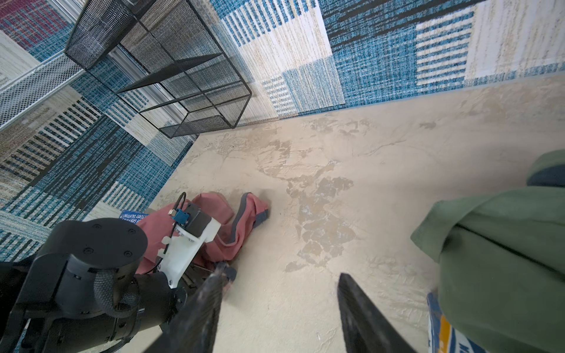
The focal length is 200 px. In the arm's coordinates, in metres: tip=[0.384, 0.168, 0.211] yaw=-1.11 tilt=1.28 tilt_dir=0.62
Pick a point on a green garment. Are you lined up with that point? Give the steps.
Green garment: at (493, 240)
Where the gripper would land, going straight down: (361, 339)
Gap right in the picture ~ 0.114 m
Gap up in the picture ~ 0.028 m
Picture right, in the arm's axes = (cos(yaw), sin(yaw)) = (cos(-1.11), sin(-1.11)) = (0.445, -0.896)
Picture up, in the arm's axes = (-sin(yaw), cos(yaw)) = (0.896, 0.445)
Move = gap right * picture right + gap up * picture up = 0.114 * (0.445, -0.896) + 0.028 * (0.896, 0.445) = (0.076, -0.090) m
New position = tip + move = (0.384, 0.168) + (0.076, -0.090) = (0.460, 0.078) m
Distance to move = sqrt(0.076**2 + (-0.090)**2) = 0.118 m
Lined up (within 0.02 m)? 0.118 >= 0.02, so no
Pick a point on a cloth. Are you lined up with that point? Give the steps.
Cloth: at (218, 250)
Where the gripper would land, going straight down: (361, 339)
Gap right in the picture ~ -0.194 m
Gap up in the picture ~ 0.121 m
Picture right, in the arm's axes = (cos(yaw), sin(yaw)) = (cos(-1.11), sin(-1.11)) = (0.445, -0.896)
Picture up, in the arm's axes = (-sin(yaw), cos(yaw)) = (0.896, 0.445)
Move = gap right * picture right + gap up * picture up = -0.194 * (0.445, -0.896) + 0.121 * (0.896, 0.445) = (0.022, 0.228) m
New position = tip + move = (0.384, 0.168) + (0.022, 0.228) = (0.406, 0.396) m
Distance to move = sqrt(0.022**2 + 0.228**2) = 0.229 m
Lined up (within 0.02 m)? 0.229 >= 0.02, so no
